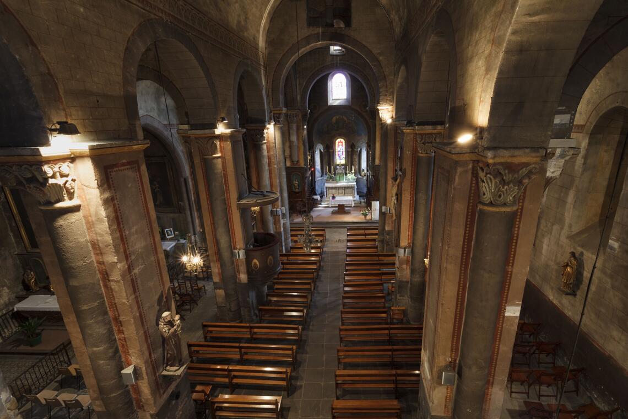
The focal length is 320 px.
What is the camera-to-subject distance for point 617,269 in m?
6.64

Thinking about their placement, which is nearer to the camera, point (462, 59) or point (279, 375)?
point (462, 59)

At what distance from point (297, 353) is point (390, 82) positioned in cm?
1046

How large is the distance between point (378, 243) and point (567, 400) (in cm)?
862

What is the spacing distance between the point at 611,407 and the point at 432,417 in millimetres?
4001

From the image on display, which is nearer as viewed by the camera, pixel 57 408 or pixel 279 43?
pixel 57 408

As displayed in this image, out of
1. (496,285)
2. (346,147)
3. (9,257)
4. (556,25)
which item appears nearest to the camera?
(556,25)

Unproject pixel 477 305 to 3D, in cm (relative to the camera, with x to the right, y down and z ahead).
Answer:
(237, 139, 465)

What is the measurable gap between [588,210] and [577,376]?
3.80m

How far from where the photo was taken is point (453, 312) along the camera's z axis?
5.34 meters

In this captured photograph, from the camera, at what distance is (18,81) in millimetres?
3910

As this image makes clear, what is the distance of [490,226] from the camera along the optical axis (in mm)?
4293

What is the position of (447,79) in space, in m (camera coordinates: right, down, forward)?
(3.16, -3.08, 7.64)

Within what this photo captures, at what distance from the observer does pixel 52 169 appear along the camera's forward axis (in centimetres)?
412

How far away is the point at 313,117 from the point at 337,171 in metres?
4.96

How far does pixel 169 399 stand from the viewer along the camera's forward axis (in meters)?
6.13

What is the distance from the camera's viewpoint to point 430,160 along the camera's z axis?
8789 millimetres

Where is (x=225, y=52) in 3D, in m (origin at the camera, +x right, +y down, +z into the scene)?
(-2.44, -4.34, 8.88)

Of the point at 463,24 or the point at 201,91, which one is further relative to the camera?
the point at 201,91

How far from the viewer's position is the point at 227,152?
880cm

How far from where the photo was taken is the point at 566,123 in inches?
196

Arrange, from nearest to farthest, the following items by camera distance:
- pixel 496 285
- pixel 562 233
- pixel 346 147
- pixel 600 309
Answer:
pixel 496 285
pixel 600 309
pixel 562 233
pixel 346 147

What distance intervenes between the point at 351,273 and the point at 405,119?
5978 mm
